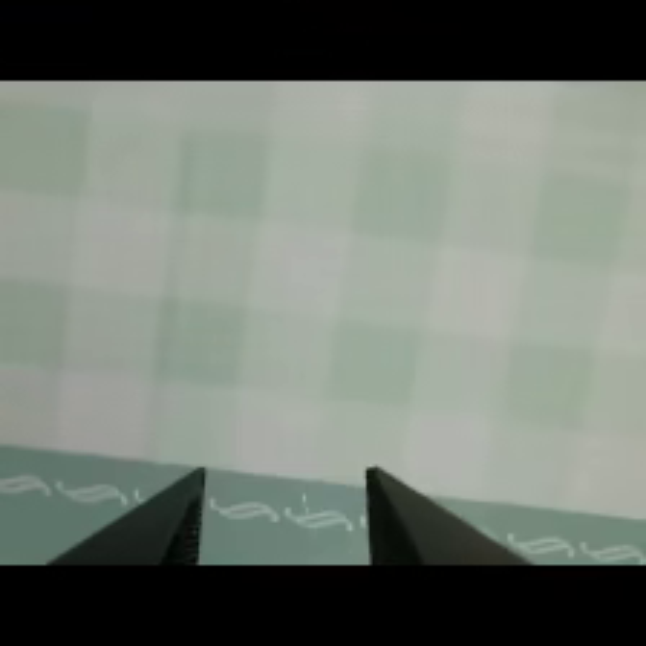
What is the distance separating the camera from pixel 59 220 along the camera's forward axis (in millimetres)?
305

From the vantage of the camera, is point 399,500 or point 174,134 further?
point 174,134

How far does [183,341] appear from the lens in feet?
1.024

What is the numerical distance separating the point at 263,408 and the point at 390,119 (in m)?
0.146

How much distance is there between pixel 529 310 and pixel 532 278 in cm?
1.5

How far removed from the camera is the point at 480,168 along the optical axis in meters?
0.306

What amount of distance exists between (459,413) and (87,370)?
179 millimetres

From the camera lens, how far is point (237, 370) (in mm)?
314

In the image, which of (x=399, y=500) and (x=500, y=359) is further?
(x=500, y=359)

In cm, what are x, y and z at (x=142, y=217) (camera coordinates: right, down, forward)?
(-6.4, -6.5, 30.5)

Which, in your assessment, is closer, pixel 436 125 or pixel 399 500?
pixel 399 500

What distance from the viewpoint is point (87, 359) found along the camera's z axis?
0.312m

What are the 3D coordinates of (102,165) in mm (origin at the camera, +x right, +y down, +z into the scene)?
(-81, -88, 303)

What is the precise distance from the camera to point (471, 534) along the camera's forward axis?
14.5 cm

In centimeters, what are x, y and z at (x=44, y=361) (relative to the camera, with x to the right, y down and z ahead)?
(-11.1, 0.1, 31.2)

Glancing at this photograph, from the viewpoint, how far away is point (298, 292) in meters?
0.311

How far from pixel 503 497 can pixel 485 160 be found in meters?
0.162

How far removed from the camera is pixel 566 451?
0.322 meters

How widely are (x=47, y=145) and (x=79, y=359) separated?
0.323 ft

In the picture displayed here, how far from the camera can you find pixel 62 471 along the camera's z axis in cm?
31.9

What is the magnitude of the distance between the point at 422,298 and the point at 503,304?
0.126ft
